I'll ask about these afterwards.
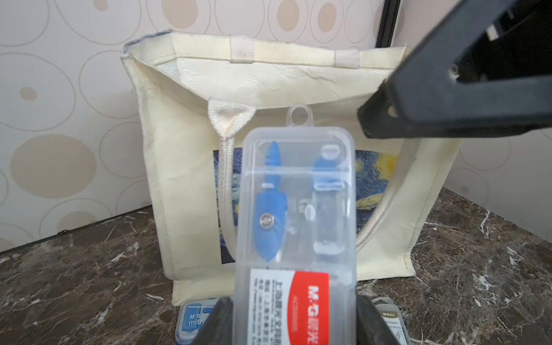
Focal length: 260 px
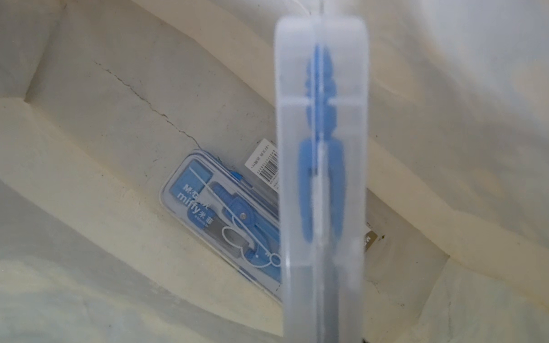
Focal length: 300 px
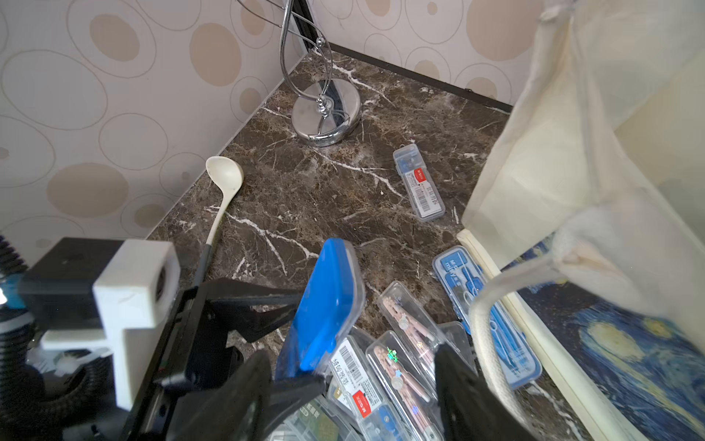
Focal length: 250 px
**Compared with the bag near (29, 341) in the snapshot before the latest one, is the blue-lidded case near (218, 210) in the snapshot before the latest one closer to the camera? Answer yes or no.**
No.

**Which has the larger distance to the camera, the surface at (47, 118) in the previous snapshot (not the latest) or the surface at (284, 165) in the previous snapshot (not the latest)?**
The surface at (47, 118) in the previous snapshot (not the latest).

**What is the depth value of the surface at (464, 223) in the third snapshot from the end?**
50.9 cm.

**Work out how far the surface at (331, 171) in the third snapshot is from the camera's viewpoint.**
45.0 cm.

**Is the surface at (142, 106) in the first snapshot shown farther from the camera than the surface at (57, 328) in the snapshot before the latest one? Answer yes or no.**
Yes.

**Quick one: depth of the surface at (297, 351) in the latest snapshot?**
16.6 cm.

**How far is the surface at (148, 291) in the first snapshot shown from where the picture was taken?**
37.8 cm.

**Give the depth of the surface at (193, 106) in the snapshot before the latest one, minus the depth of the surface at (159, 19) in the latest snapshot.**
-16.7 cm.

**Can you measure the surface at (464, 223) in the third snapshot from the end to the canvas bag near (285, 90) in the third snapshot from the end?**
43.4 cm.

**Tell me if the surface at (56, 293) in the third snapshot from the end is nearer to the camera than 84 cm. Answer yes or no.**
Yes.

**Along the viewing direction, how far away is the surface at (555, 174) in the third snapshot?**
14.6 cm.

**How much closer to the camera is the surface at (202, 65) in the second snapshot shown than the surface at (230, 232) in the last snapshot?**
21.7 cm.

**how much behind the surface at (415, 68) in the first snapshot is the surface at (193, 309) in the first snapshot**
27.3 cm.

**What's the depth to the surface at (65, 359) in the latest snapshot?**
12.0 cm.

